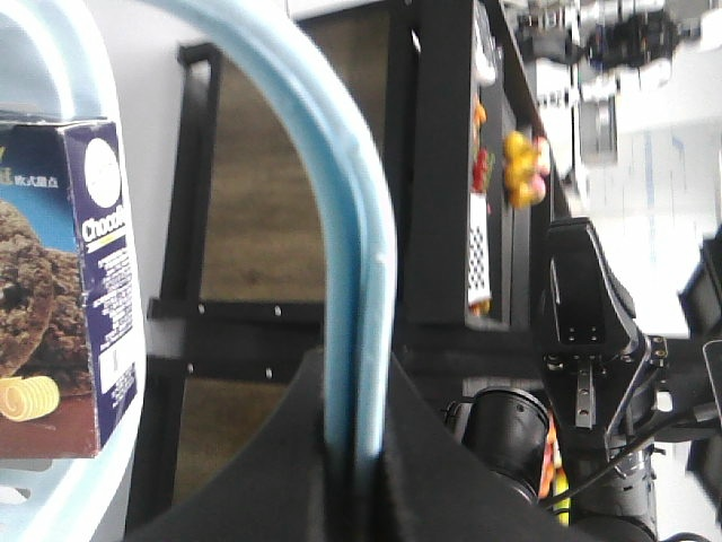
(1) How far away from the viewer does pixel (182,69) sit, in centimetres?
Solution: 140.9cm
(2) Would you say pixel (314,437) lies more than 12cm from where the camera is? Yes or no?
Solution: no
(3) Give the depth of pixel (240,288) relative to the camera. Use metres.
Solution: 1.284m
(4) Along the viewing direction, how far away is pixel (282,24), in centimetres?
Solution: 7.2cm
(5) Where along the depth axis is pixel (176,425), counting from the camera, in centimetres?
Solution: 128.1cm
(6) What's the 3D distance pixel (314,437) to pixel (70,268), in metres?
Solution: 0.144m
